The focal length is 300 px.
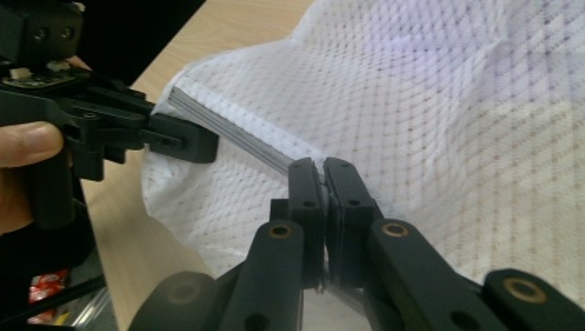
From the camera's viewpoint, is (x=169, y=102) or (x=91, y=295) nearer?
(x=169, y=102)

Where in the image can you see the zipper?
[235,135]

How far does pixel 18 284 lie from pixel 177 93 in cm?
157.4

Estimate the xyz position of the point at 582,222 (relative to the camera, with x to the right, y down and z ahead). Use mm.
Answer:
(106, 21, 108)

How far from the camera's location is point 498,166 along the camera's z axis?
12.9 cm

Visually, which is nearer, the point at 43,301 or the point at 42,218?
the point at 42,218

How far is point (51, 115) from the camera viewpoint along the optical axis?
0.149m

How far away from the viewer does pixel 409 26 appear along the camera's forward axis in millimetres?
173

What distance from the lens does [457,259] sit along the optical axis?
125 millimetres

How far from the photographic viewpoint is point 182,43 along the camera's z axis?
407 millimetres

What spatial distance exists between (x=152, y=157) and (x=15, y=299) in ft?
5.051

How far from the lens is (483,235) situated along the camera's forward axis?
4.90 inches

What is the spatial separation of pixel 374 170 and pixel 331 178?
0.046m

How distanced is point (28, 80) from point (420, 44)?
211 mm

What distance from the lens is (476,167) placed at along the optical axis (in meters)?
0.134

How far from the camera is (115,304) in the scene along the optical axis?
9.04 inches

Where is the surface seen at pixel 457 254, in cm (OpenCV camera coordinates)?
(7.0, 3.8, 12.6)

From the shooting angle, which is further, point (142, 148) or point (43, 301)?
point (43, 301)
